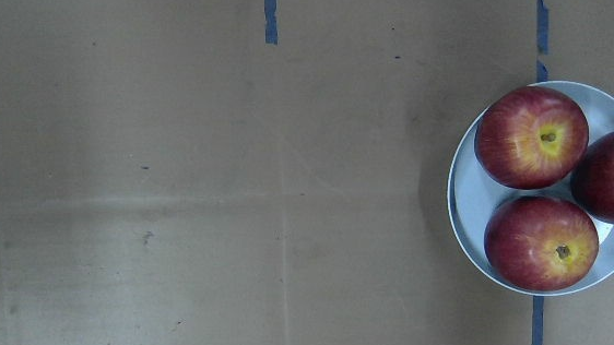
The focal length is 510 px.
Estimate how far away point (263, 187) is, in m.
0.439
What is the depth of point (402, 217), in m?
0.443
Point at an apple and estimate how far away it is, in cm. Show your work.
Location: (532, 135)
Endpoints: (501, 97), (562, 177)
Span in pixels = √((562 − 501)² + (177 − 97)²) = 101 px
True span ≈ 7.5 cm
Depth = focal length × true span / span in pixels = 510 × 7.5 / 101 = 37.9 cm
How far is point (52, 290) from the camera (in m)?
0.446
